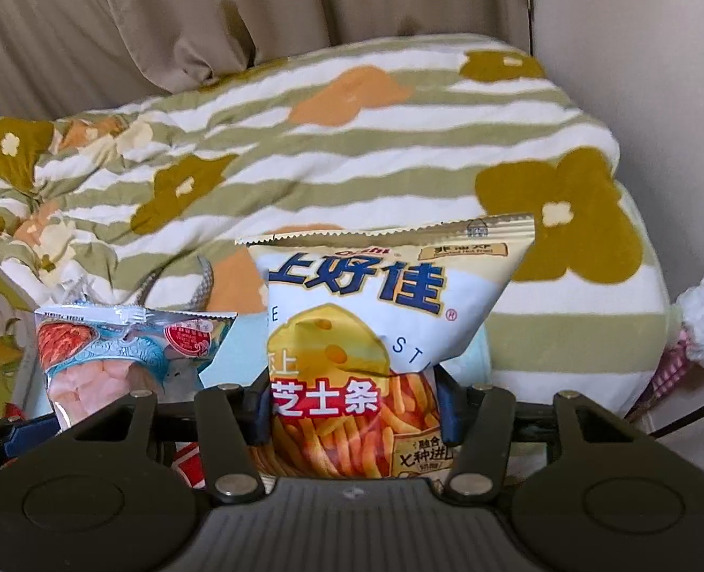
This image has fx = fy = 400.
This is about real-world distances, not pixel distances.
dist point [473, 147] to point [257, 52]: 83.9 cm.
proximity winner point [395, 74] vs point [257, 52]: Point [395, 74].
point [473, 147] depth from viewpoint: 64.5 cm.
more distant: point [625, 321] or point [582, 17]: Point [582, 17].
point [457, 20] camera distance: 102.3 cm.
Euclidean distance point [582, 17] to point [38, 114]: 188.7 cm.
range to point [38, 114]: 113.0 cm.
